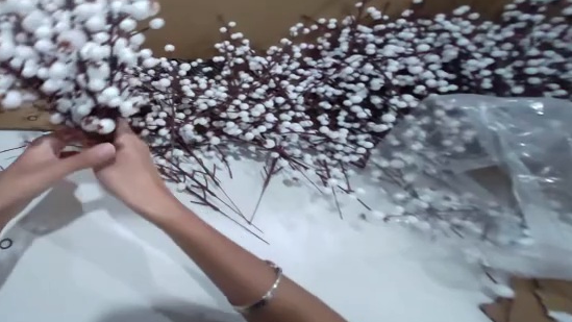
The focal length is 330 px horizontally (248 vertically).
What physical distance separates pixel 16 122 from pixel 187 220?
372 millimetres

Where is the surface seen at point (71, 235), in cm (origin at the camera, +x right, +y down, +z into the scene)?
(-23.5, 12.5, 35.8)

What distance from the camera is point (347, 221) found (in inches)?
21.08

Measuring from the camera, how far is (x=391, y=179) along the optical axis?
0.582 metres

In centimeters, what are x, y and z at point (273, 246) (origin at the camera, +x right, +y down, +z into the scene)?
(-2.2, 12.9, 45.7)

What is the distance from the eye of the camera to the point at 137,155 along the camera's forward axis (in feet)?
0.933

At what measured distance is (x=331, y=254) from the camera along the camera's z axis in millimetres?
485

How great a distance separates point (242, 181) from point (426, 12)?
0.507 meters

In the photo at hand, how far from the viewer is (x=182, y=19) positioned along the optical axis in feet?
1.778

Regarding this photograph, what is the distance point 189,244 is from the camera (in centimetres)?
30.0

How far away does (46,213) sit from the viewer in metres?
0.360

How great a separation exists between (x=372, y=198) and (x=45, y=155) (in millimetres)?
454

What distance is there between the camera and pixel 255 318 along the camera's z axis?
0.315 m

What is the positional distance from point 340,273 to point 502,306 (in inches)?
6.18

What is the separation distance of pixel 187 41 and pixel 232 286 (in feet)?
1.624

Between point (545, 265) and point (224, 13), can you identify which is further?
point (224, 13)

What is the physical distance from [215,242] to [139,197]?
3.10 inches

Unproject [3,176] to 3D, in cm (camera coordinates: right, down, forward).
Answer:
(-22.3, 2.9, 22.5)

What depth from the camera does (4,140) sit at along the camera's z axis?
0.397 m
